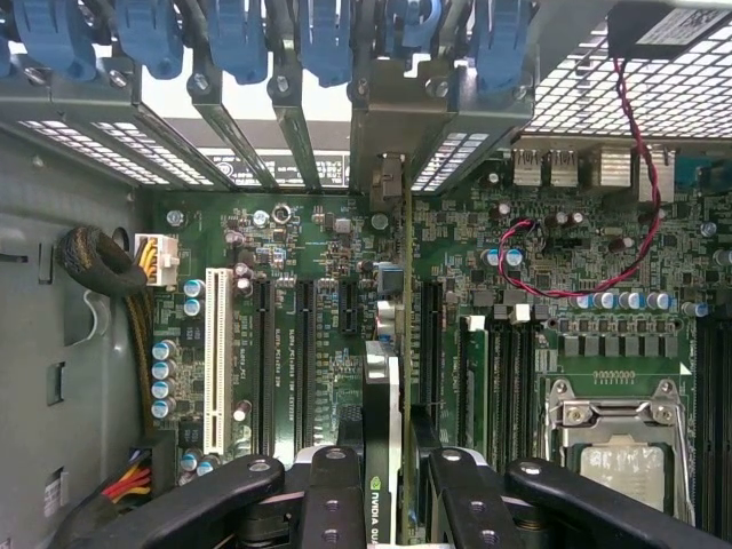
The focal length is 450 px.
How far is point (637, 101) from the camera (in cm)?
15.3
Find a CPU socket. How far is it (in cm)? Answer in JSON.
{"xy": [618, 458], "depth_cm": 22.1}
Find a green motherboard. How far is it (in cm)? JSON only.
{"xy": [309, 252], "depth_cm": 22.2}
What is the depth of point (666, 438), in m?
0.224
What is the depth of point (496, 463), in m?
0.223
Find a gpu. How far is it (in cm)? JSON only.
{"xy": [383, 395], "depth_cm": 13.8}
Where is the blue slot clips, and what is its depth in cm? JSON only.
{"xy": [326, 39], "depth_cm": 10.0}
